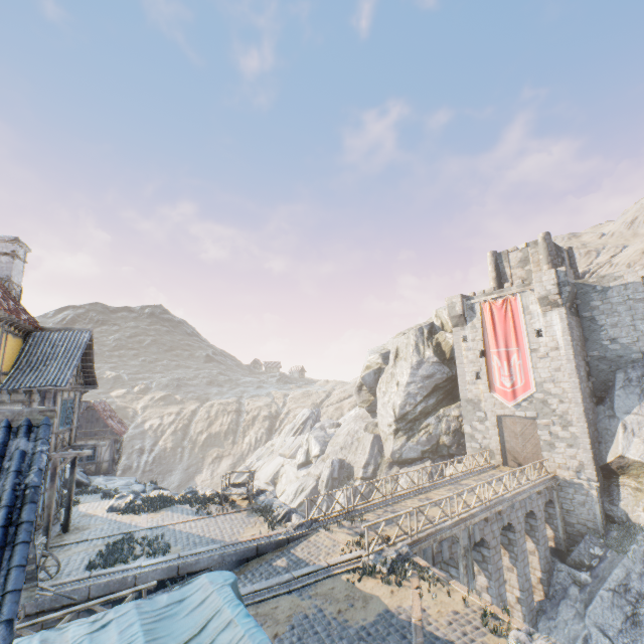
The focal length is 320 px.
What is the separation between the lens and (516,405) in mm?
25453

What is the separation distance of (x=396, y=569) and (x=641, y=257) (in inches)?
2620

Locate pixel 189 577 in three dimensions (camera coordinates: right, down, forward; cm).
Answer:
(-531, 1023, 1291)

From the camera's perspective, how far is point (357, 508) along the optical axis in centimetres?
1753

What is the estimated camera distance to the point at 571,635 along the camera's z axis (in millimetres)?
16906

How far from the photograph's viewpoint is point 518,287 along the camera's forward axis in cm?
2617

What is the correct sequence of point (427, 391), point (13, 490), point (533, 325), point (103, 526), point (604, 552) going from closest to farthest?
point (13, 490), point (103, 526), point (604, 552), point (533, 325), point (427, 391)

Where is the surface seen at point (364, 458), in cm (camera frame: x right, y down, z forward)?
(486, 1548, 3656)

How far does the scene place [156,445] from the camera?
55.7 meters

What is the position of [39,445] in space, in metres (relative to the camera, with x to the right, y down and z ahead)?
(-3.33, 1.46, 3.80)

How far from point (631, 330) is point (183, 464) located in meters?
57.9

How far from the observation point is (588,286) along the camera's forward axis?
2494 cm

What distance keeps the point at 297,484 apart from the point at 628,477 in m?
30.9

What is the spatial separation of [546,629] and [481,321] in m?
20.1

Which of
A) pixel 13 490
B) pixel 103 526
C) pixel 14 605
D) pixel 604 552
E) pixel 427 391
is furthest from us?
pixel 427 391

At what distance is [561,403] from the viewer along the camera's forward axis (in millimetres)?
23078

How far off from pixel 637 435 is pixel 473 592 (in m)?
17.6

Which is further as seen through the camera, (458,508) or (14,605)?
(458,508)

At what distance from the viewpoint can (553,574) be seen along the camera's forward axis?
2034 centimetres

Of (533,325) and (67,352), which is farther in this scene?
(533,325)

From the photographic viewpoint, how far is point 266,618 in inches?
376

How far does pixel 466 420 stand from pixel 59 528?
1137 inches

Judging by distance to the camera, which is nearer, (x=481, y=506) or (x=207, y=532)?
(x=207, y=532)
